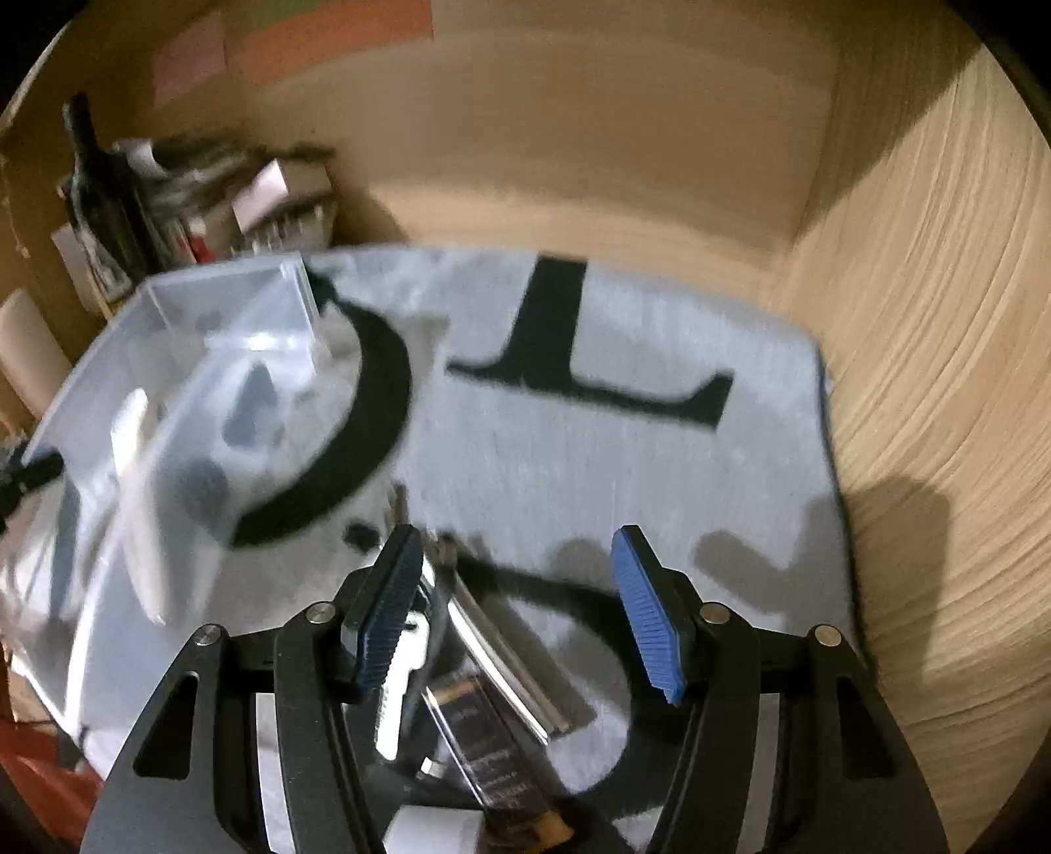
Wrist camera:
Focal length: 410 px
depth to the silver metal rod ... 13.9 cm
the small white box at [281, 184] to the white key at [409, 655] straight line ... 36.1 cm
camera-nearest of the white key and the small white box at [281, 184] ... The white key
